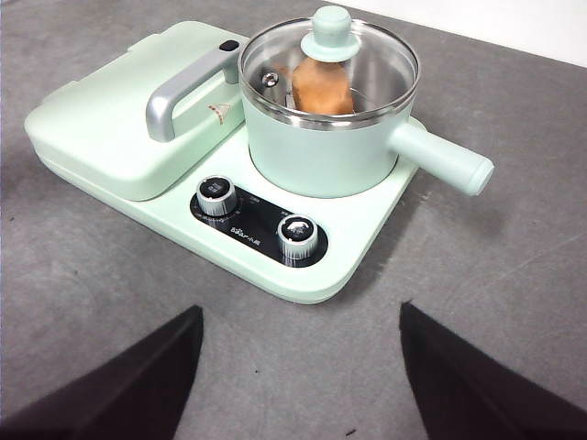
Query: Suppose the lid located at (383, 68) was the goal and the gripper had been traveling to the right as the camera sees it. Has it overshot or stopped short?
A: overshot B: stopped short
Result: B: stopped short
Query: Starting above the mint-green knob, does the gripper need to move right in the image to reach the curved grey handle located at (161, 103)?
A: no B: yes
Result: A: no
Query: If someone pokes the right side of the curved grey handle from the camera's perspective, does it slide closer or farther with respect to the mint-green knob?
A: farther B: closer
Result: A: farther
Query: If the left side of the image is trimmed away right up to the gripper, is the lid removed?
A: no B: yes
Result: A: no
